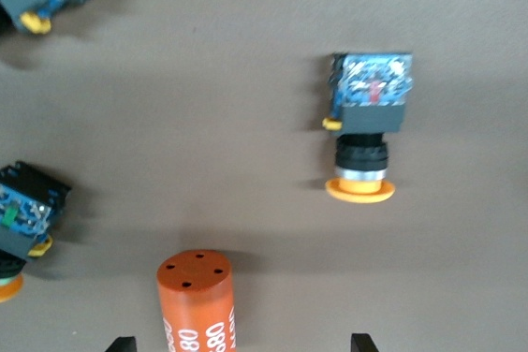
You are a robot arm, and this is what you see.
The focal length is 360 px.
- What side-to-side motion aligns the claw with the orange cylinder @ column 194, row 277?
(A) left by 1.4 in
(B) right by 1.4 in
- (A) left by 1.4 in
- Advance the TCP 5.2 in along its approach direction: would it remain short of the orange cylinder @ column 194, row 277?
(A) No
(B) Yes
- (A) No
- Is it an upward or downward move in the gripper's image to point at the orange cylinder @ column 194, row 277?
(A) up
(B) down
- (A) up
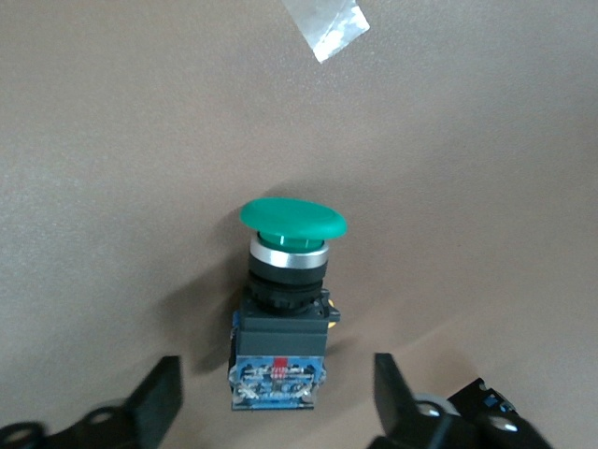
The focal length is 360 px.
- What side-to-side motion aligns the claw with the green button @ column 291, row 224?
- Right by 0.3 in
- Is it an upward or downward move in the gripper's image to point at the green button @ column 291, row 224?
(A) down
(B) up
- (B) up
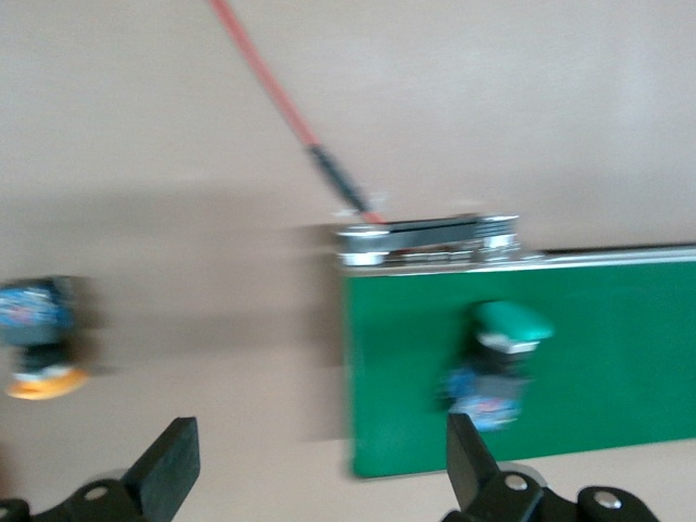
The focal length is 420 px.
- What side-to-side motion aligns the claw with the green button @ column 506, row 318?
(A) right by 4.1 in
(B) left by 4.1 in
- (A) right by 4.1 in
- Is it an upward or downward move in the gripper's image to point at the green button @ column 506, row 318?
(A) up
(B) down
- (A) up
